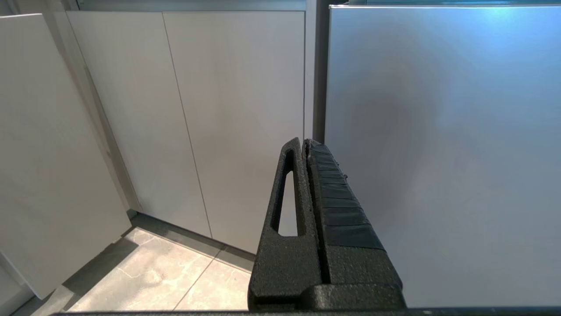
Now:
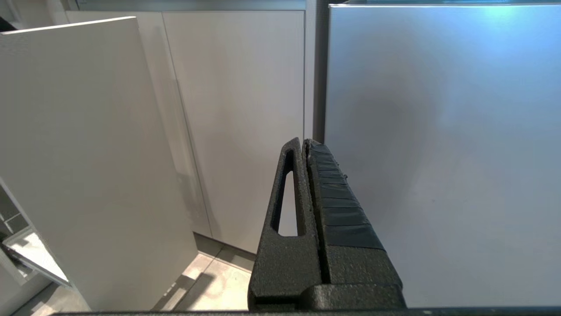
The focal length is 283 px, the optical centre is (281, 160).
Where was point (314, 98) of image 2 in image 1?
[314, 99]
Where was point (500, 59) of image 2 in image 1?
[500, 60]
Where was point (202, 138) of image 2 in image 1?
[202, 138]
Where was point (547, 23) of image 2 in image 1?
[546, 24]
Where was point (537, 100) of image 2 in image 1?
[537, 101]
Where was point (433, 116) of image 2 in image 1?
[433, 117]
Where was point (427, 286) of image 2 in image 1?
[427, 286]
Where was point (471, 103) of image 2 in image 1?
[471, 103]
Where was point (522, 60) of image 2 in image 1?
[522, 61]
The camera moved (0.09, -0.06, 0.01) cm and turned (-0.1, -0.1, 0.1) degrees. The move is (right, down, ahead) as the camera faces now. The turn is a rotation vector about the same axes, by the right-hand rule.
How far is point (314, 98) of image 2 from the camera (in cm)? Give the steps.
In image 1: (314, 99)
Lens distortion: small
Corrected for the turn = (314, 99) rotated by (0.1, 0.1, -0.1) degrees = (314, 98)
Disparity in x = 314 - 314 = 0 px, too small to triangulate
Estimated depth: about 53.4 cm
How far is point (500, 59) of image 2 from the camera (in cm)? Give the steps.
In image 1: (500, 60)
Lens distortion: small
Corrected for the turn = (500, 60) rotated by (0.1, 0.1, -0.1) degrees = (501, 59)
Disparity in x = 501 - 500 = 1 px, too small to triangulate
Estimated depth: about 31.5 cm
